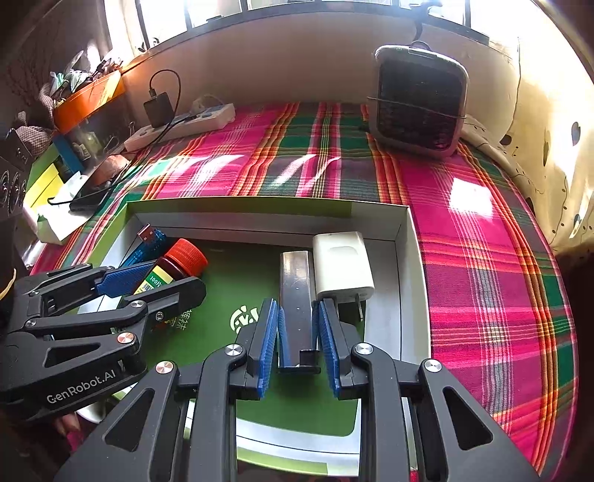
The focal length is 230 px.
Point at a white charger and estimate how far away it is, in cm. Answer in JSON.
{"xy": [341, 261], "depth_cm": 12.8}
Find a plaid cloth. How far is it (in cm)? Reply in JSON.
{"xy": [463, 221], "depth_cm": 16.7}
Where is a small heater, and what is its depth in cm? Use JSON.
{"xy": [417, 104], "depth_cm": 18.6}
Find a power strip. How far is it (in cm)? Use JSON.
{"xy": [215, 118], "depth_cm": 32.0}
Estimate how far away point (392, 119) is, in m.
0.214
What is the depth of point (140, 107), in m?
0.429
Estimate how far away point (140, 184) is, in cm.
25.6
